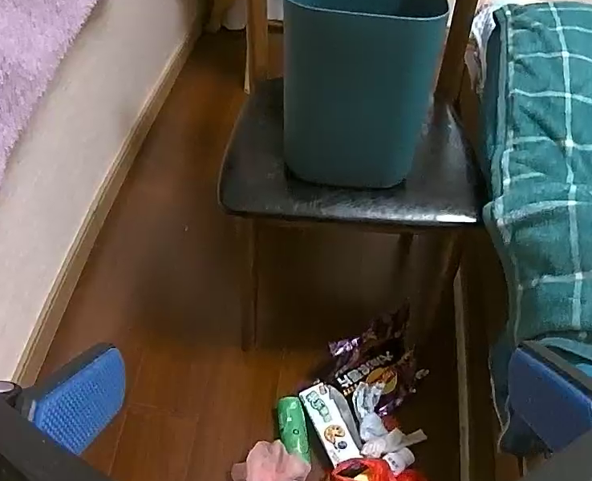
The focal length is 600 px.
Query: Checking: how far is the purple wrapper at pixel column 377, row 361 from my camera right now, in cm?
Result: 115.8 centimetres
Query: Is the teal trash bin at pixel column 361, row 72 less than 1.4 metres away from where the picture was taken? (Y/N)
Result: Y
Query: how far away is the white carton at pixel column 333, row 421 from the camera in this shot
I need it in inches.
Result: 41.0 inches
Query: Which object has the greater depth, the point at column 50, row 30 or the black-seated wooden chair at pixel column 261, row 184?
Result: The black-seated wooden chair at pixel column 261, row 184
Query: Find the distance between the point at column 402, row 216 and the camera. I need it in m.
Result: 0.881 metres
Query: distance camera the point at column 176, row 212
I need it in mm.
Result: 1480 millimetres
